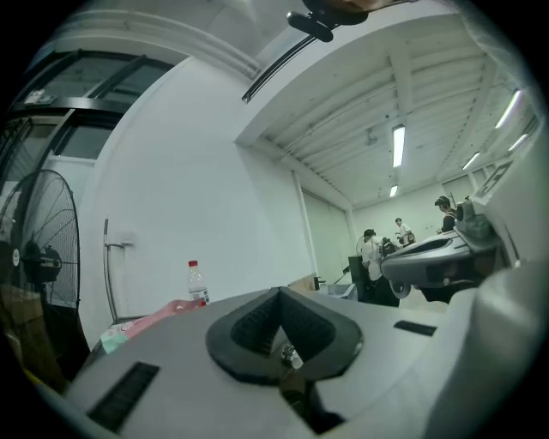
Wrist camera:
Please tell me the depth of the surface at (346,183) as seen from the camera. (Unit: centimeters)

312 centimeters

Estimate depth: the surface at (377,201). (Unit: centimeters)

425 centimeters

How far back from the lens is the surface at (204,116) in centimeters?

110 centimeters

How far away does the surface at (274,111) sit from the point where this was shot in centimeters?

103 centimeters

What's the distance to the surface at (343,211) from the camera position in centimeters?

460 centimeters

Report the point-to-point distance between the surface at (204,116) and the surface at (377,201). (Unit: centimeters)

570 centimeters

